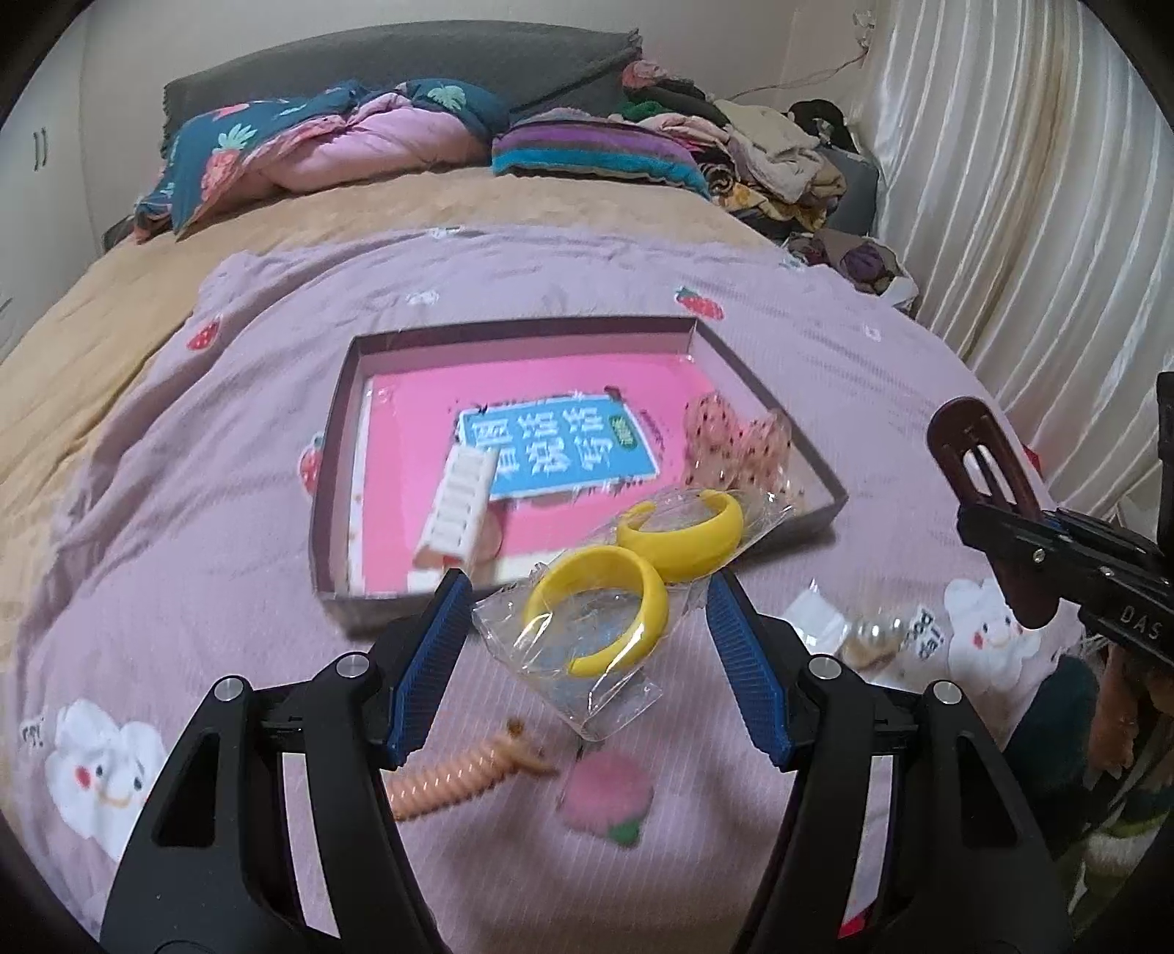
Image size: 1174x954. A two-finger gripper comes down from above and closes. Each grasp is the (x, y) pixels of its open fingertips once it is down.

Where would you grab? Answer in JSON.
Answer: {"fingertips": [[591, 727], [618, 864]]}

